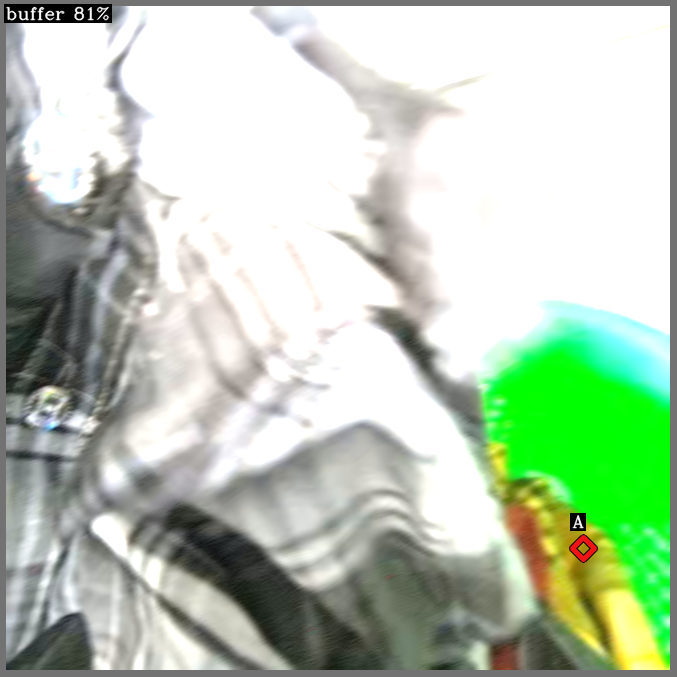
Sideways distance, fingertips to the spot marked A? 11.1 cm to the right
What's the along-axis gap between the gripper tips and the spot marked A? 7.5 cm
